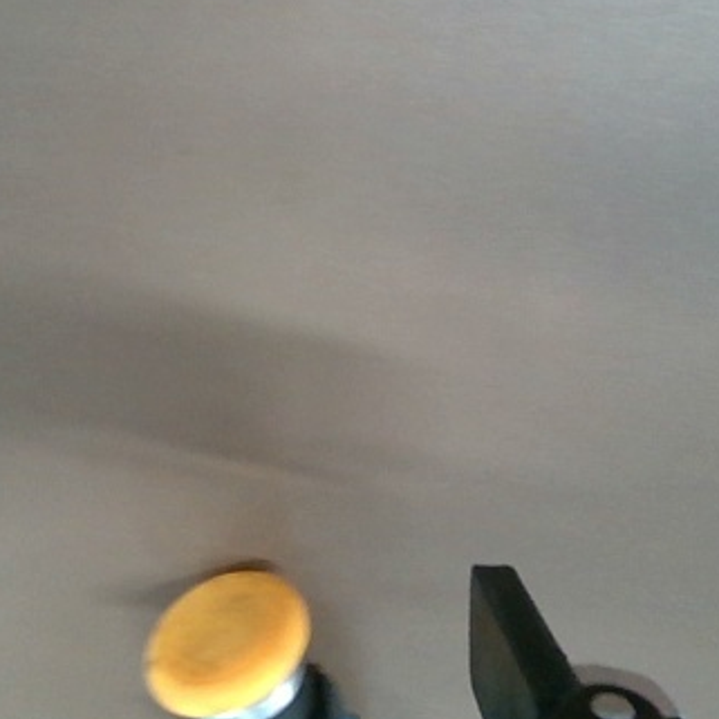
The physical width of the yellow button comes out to 3.9 centimeters.
